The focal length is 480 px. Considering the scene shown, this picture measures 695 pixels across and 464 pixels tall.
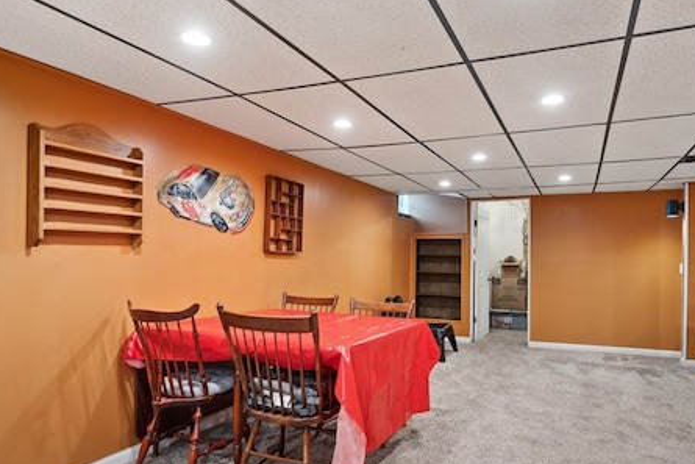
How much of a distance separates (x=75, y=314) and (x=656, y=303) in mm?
6405

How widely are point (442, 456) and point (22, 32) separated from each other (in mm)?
3011

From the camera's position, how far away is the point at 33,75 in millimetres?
2365

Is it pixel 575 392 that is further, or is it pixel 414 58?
pixel 575 392

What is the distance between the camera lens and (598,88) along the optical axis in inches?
96.5

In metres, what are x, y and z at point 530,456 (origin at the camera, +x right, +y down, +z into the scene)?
(1.11, 1.37, 2.82)

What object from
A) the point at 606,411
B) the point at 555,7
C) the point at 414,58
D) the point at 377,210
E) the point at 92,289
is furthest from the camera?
the point at 377,210

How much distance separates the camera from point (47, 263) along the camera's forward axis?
2.41 meters

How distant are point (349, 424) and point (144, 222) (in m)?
1.69

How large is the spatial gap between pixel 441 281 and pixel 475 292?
2.13 feet

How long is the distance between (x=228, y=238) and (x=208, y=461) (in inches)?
58.9

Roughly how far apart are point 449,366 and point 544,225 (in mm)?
2649

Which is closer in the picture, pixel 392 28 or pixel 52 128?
pixel 392 28

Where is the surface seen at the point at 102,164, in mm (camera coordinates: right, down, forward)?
(-1335, -364, 2665)

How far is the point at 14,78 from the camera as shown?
2294 millimetres

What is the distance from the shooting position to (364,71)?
2327 mm

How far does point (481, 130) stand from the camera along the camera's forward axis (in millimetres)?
3335

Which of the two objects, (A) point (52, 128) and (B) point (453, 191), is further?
(B) point (453, 191)

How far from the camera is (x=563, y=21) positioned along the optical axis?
5.80ft

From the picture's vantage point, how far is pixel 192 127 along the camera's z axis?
10.7 feet

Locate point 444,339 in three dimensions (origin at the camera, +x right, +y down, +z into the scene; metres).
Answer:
(1.29, 1.43, 6.19)

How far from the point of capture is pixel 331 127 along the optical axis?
3322 mm

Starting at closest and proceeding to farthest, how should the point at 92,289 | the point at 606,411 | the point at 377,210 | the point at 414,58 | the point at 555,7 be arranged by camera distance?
the point at 555,7 < the point at 414,58 < the point at 92,289 < the point at 606,411 < the point at 377,210
